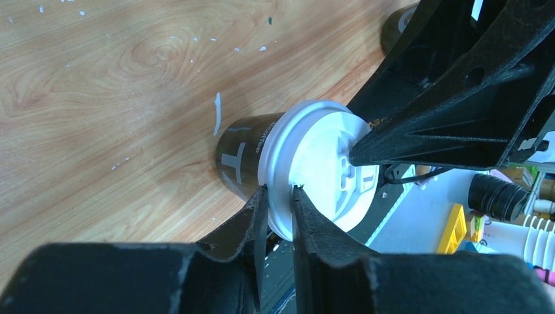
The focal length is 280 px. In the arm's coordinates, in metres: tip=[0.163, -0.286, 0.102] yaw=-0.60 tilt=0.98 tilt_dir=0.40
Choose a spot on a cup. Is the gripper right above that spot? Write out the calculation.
Cup: pixel (243, 157)
Where the gripper would land: (279, 192)
Offset right in the picture: about 0.008 m, after correcting for the viewing angle (in raw pixels, the point is left of the landing spot)
Offset up in the picture: about 0.014 m
Picture right, in the arm's axes = (cos(yaw), sin(yaw)) = (cos(-0.60), sin(-0.60)) = (0.825, -0.565)
Picture up, in the arm's axes = (-sin(yaw), cos(yaw)) = (0.565, 0.825)
Move = offset right * picture right + offset up * picture up = 0.008 * (0.825, -0.565) + 0.014 * (0.565, 0.825) = (0.015, 0.007) m
New position = tip + move = (0.163, -0.286) + (0.015, 0.007) = (0.178, -0.279) m
Distance to move = sqrt(0.015^2 + 0.007^2) = 0.017 m
Lined up (within 0.02 m)? 0.017 < 0.02, so yes
